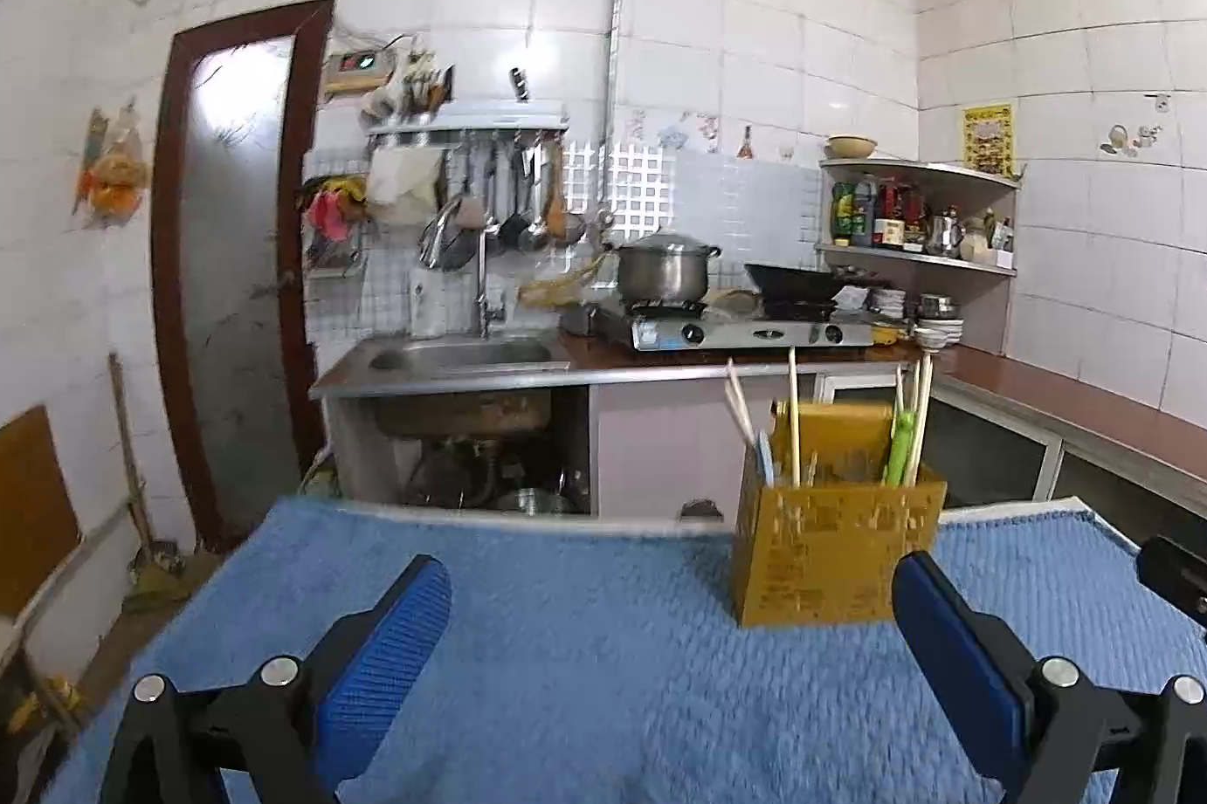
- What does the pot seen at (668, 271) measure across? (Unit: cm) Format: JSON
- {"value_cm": 23.6}
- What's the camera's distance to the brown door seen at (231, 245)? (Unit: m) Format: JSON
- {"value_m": 1.243}
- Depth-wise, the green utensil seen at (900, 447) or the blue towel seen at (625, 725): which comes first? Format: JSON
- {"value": "blue towel"}
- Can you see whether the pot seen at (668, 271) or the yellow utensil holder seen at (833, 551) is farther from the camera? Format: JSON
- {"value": "pot"}
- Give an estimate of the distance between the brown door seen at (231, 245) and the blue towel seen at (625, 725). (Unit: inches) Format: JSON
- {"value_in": 71.3}
